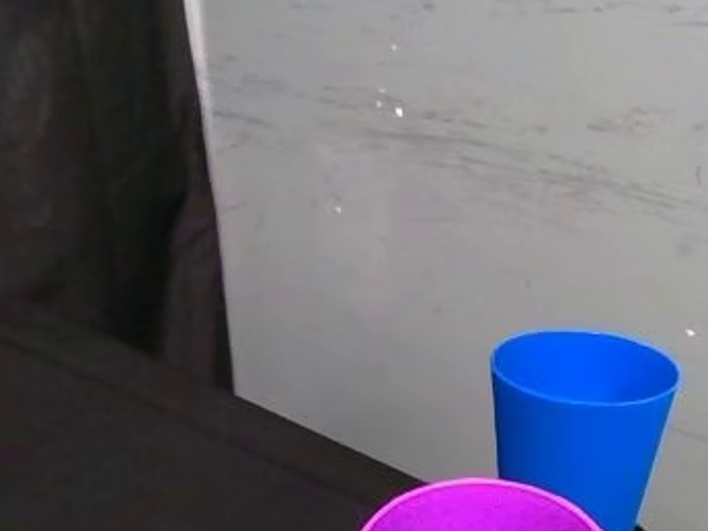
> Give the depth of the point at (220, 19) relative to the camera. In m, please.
0.978 m
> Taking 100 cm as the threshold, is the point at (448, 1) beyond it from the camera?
No
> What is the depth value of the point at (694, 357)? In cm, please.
65.0 cm
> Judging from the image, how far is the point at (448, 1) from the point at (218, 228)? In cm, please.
45.7 cm
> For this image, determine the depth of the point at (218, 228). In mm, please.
1072 mm
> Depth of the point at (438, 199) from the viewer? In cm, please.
80.7 cm
